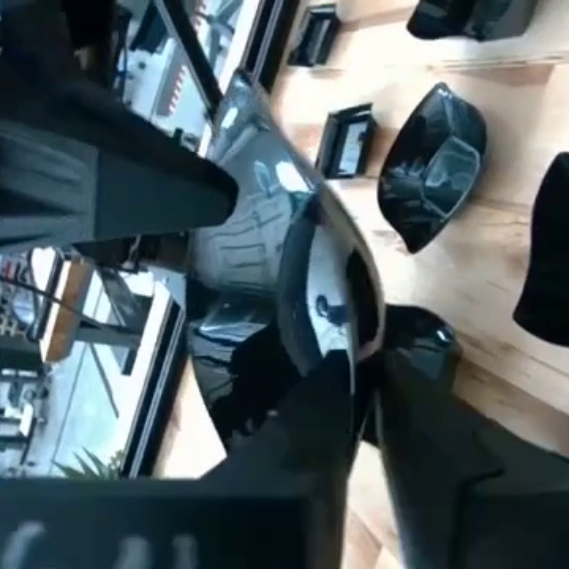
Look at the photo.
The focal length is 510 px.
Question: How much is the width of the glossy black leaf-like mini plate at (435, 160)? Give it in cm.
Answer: 10.2 cm

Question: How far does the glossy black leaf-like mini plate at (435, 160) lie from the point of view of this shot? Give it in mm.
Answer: 378 mm

